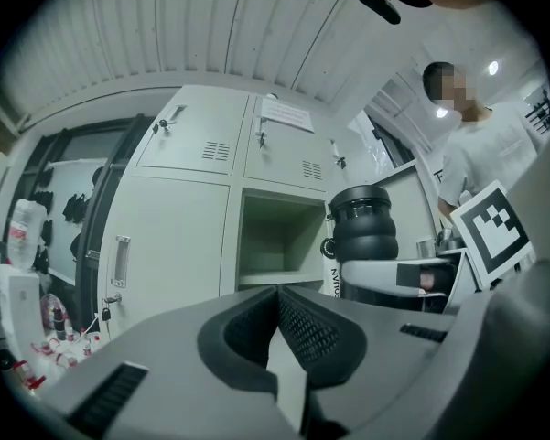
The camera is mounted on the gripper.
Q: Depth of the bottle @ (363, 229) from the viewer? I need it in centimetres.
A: I'd estimate 14.9 cm.
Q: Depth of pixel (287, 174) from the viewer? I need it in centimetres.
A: I'd estimate 39.6 cm.
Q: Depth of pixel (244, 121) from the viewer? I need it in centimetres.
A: I'd estimate 41.1 cm.
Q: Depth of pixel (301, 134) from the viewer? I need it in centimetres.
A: I'd estimate 47.6 cm.
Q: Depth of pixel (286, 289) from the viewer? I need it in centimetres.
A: I'd estimate 10.0 cm.
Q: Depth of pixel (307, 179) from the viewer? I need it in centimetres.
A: I'd estimate 41.5 cm.
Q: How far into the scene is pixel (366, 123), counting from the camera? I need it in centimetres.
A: About 194.0 cm from the camera.
